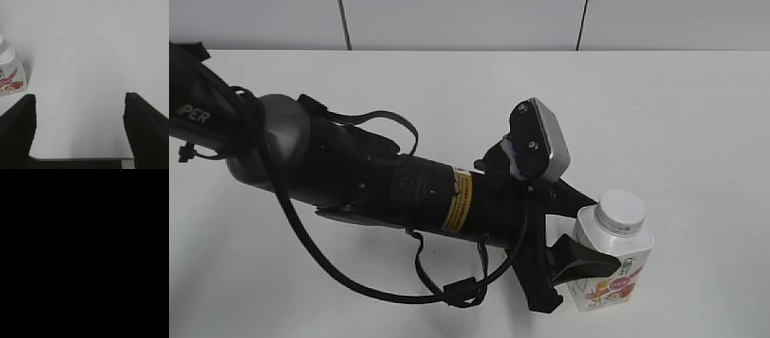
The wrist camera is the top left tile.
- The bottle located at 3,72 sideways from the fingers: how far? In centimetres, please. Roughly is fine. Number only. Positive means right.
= -13
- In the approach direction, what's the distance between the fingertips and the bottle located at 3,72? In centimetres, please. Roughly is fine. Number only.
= 20
